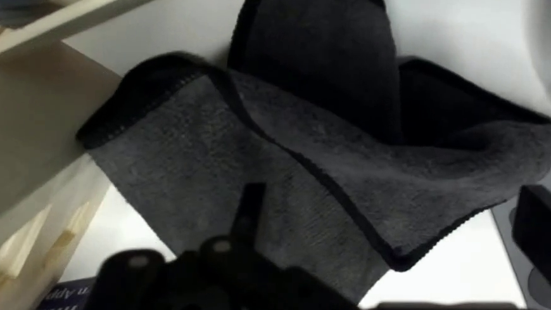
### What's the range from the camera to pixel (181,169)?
I'd estimate 0.180 m.

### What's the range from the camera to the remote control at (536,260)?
I'd estimate 0.143 m.

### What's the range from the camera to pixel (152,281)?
I'd estimate 0.103 m.

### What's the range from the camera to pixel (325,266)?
I'd estimate 0.216 m.

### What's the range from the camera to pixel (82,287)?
I'd estimate 0.280 m.

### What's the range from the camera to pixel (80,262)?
I'd estimate 0.285 m.

